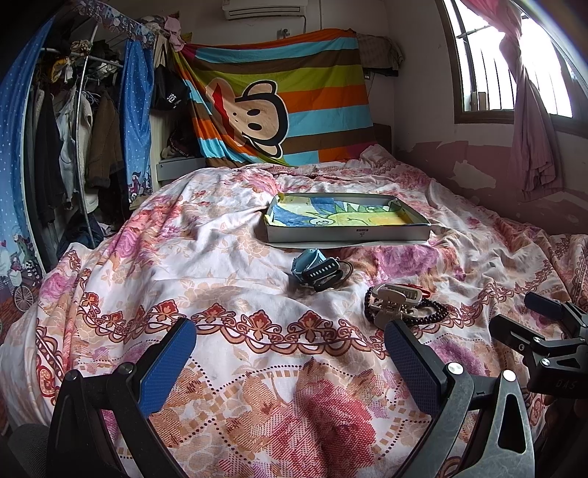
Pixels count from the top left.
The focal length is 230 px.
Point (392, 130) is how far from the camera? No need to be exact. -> From the look of it, point (392, 130) is 1.8 m from the camera.
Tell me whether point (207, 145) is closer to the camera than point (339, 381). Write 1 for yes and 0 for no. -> 0
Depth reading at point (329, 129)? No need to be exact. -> From the lens, point (329, 129) is about 1.6 m away.
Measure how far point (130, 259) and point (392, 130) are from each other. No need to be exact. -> In the real scene, point (130, 259) and point (392, 130) are separated by 2.3 m, point to point.
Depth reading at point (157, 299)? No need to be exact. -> In camera coordinates, point (157, 299) has a depth of 0.2 m.
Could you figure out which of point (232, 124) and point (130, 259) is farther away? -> Comparing how far point (232, 124) and point (130, 259) are from the camera, the farther is point (232, 124).
